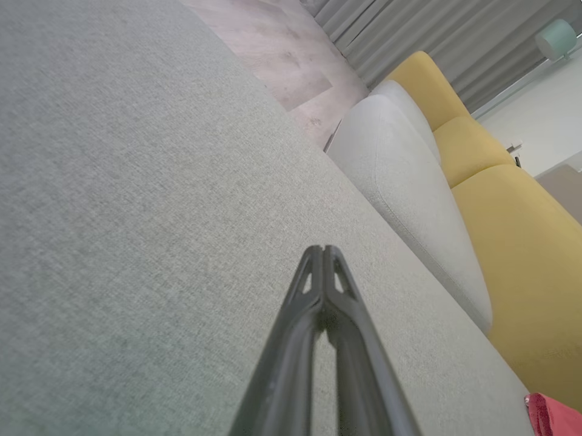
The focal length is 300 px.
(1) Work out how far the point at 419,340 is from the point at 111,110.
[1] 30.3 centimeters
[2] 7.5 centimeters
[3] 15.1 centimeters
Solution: [1] 30.3 centimeters
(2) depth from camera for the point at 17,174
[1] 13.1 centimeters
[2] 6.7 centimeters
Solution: [1] 13.1 centimeters
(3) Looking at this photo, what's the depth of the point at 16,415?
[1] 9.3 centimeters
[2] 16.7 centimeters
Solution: [1] 9.3 centimeters
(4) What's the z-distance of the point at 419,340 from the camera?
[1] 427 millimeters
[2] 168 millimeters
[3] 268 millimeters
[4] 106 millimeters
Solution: [3] 268 millimeters
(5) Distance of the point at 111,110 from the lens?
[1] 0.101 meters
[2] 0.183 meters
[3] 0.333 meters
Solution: [2] 0.183 meters
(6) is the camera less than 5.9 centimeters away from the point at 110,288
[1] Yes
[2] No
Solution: [2] No
